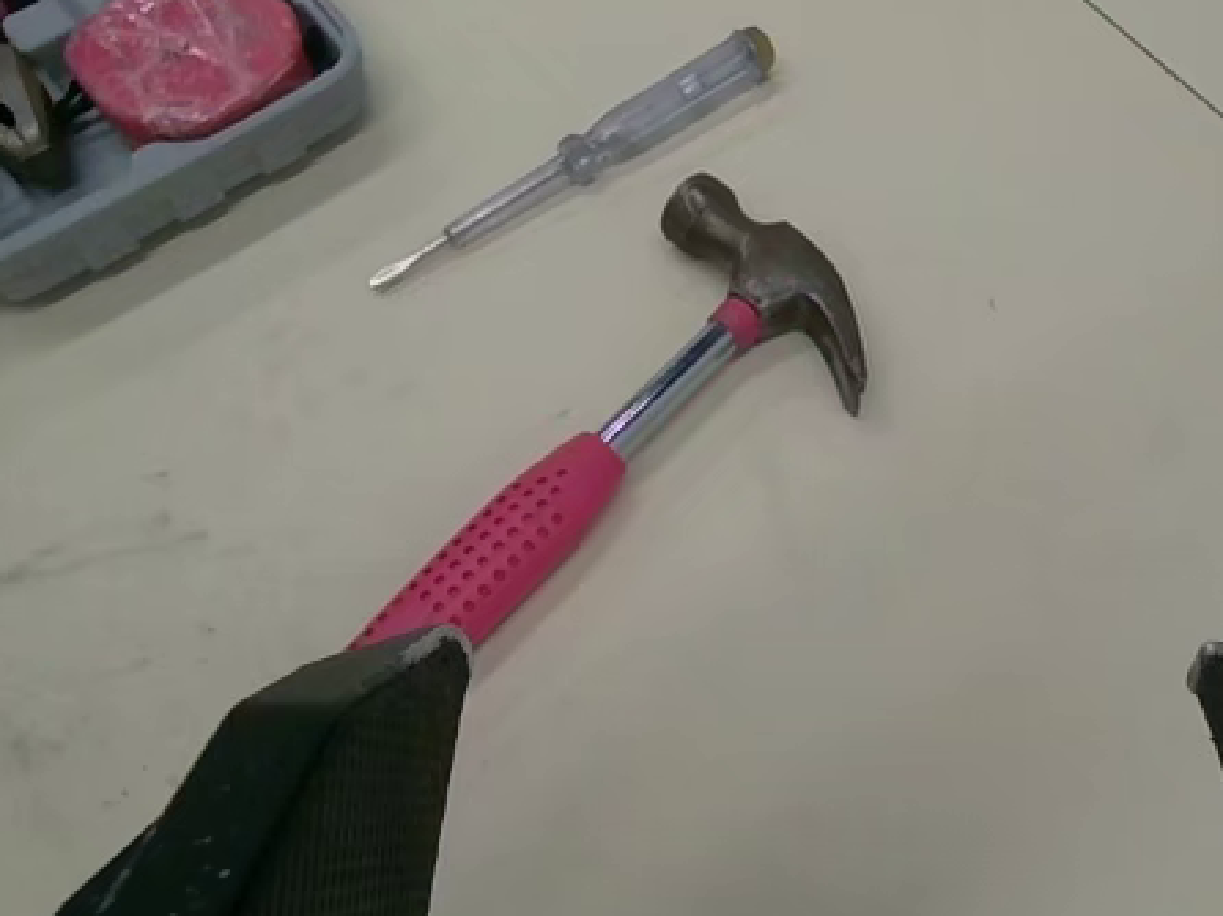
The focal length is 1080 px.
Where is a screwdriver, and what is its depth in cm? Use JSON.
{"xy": [741, 61], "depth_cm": 30.6}
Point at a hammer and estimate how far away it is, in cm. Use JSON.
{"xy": [533, 522], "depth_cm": 24.2}
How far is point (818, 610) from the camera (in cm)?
25.0
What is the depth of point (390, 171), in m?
0.293
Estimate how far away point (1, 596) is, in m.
0.247
